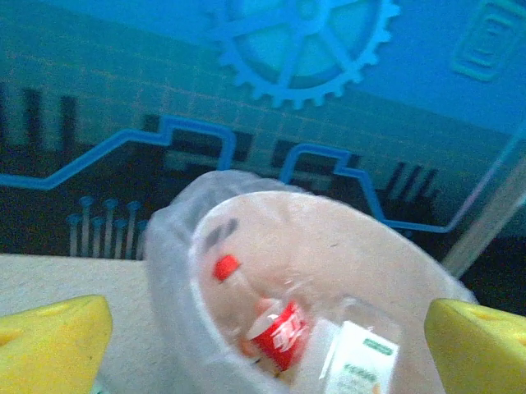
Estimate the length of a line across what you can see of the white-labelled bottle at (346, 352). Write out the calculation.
Actual size ≈ 7.7 cm
Edge pixels: (309, 341), (394, 368)
Size in the image = √((394 - 309)² + (368 - 341)²) = 89 px
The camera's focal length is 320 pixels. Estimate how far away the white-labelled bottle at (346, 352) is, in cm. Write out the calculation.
Depth = focal length · actual size / size in the image = 320 · 7.7 / 89 = 27.7 cm
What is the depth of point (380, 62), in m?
0.511
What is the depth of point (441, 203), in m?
0.725
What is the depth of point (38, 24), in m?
0.384
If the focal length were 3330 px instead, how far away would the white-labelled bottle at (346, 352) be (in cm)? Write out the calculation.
Depth = focal length · actual size / size in the image = 3330 · 7.7 / 89 = 288.1 cm
